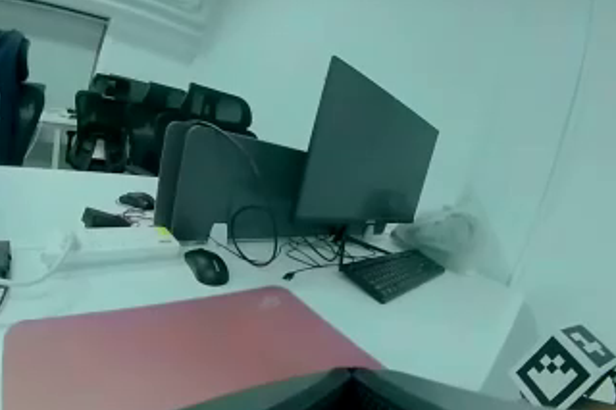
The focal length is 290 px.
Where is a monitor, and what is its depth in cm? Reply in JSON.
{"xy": [370, 153], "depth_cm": 73.0}
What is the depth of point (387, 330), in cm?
51.7
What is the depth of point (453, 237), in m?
0.966
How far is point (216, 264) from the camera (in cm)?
49.1
